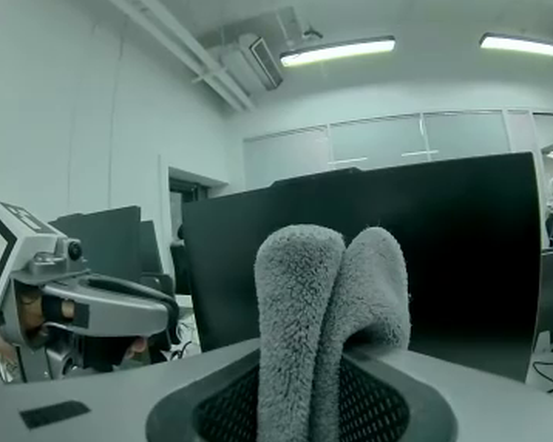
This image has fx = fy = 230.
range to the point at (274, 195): 34.1 cm
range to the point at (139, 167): 184.0 cm
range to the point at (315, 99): 285.5 cm
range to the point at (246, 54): 234.0 cm
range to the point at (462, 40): 212.2 cm
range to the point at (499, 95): 203.4 cm
